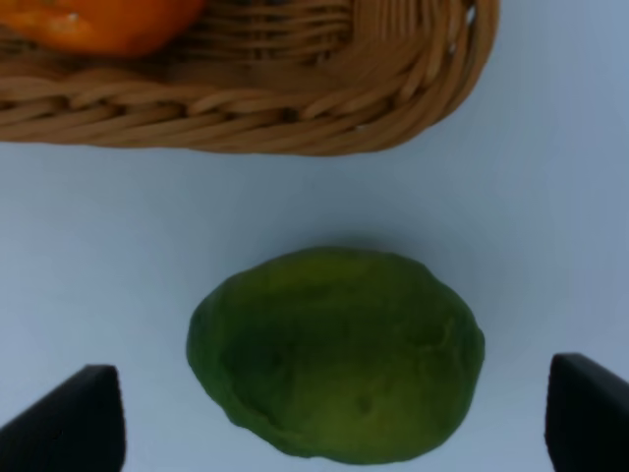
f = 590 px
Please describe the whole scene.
A large, dark green, lumpy object that looks like a fruit or vegetable lies on a pale, plain surface. Above it is part of a brown woven basket with something orange inside. Two dark, blurry gripper fingertips show at the lower left and right edges.
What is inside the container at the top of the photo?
A shiny orange object, partly cut off by the edge of the photo, is in it.
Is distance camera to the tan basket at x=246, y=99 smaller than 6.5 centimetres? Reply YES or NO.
NO
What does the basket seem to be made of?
It seems to be made of woven wicker or a similar wicker-like material.
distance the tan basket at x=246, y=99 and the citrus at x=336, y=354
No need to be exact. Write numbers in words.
six centimetres
